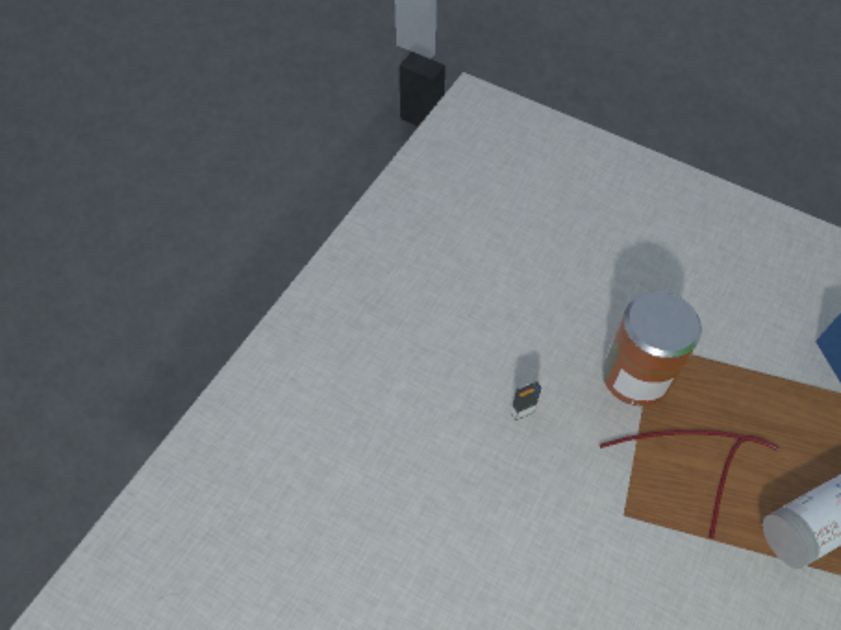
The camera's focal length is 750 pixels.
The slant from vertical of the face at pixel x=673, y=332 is 90°.
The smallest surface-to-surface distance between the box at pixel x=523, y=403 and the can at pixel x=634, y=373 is 82 millimetres.
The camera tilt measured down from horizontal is 57°.
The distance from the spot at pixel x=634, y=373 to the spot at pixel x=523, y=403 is 111 millimetres.
